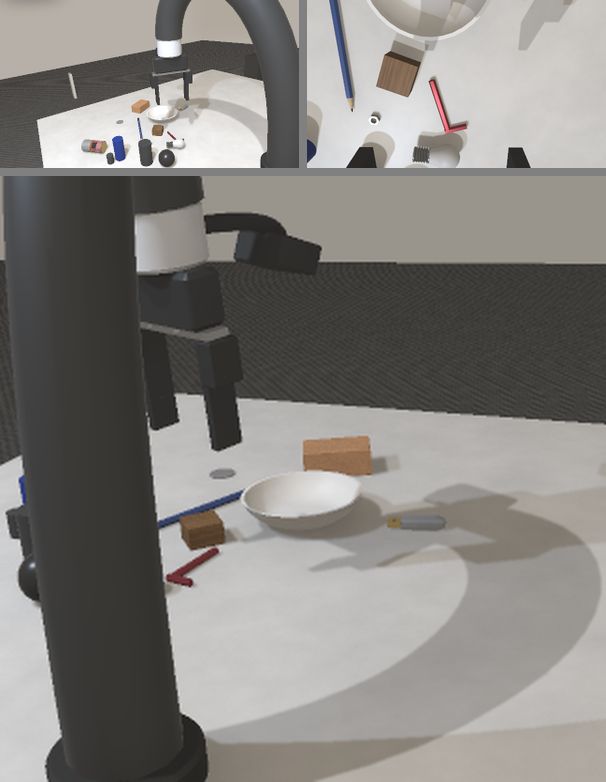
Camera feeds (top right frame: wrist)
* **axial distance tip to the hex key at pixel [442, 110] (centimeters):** 10
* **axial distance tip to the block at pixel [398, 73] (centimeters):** 9
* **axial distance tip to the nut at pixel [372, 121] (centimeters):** 11
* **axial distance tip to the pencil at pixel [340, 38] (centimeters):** 11
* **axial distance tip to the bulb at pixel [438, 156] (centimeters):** 9
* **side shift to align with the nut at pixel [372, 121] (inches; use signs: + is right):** -3
